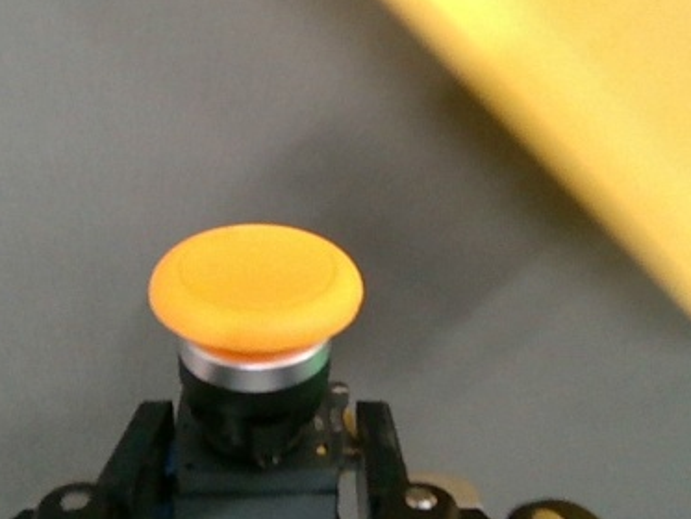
The real-world width of the yellow button at pixel (x=247, y=290) is close to 3.7cm.
